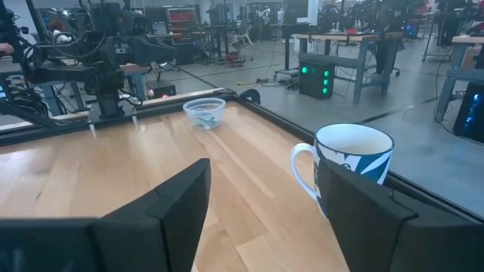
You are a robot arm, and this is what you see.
**Approach-axis distance from fingertips to the blue-patterned mug at (353, 144), please. (in mm) Roughly is fine. Use a full sentence.**
Projected onto the approach axis, the distance from the fingertips to the blue-patterned mug at (353, 144) comes to 204mm.

**How far apart sideways are the gripper tips and the blue-patterned mug at (353, 144), and in what direction in mm? Roughly is fine. Use a full sentence.**
Laterally, the blue-patterned mug at (353, 144) lies away from the gripper tips by 137mm to the right.

